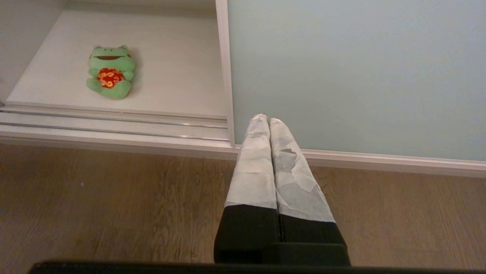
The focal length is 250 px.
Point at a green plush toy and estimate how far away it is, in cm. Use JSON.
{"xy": [110, 63], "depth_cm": 70.8}
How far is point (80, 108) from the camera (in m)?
0.727
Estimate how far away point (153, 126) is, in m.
0.711
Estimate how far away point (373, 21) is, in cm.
32.1
